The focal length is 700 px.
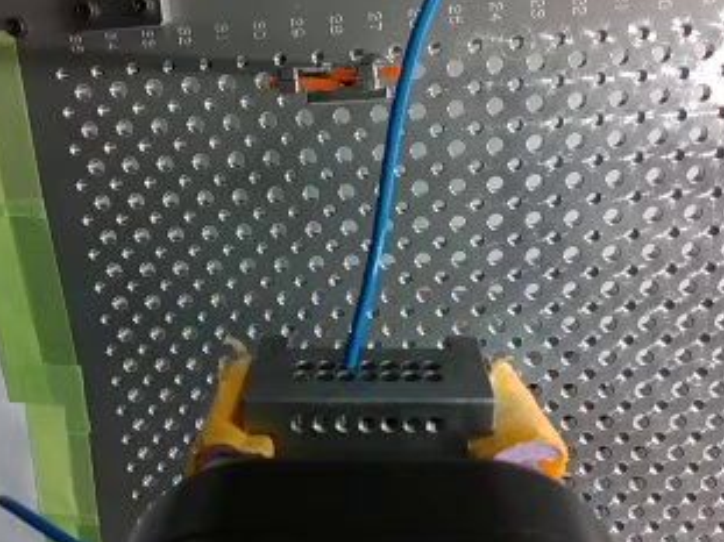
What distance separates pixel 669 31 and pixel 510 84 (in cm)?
7.8

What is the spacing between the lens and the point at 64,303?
1.372ft

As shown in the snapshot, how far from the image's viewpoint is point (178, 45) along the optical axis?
37.1 cm

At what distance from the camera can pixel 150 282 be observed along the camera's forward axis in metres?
0.409

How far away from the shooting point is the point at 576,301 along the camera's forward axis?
0.387m

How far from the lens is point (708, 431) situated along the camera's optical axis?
400 millimetres

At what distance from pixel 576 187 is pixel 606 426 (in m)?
0.142

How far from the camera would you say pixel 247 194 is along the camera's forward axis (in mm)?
389

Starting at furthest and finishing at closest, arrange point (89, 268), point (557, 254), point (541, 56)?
point (89, 268) → point (557, 254) → point (541, 56)

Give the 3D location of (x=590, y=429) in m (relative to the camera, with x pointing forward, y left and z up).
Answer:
(0.407, -0.133, -0.092)

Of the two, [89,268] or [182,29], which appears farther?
[89,268]

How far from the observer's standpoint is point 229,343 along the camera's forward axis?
1.359 ft

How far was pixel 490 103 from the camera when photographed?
1.193 ft

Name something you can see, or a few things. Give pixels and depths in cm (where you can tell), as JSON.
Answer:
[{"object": "dark grey connector", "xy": [368, 387]}, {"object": "orange-and-grey clip", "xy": [345, 77], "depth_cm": 21.3}, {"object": "blue cable", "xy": [385, 203]}]

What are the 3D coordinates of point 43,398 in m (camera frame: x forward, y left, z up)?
(0.438, 0.200, -0.080)

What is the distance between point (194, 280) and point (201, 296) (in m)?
0.010

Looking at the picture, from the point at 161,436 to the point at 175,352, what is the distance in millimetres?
59

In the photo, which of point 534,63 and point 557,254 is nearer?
point 534,63
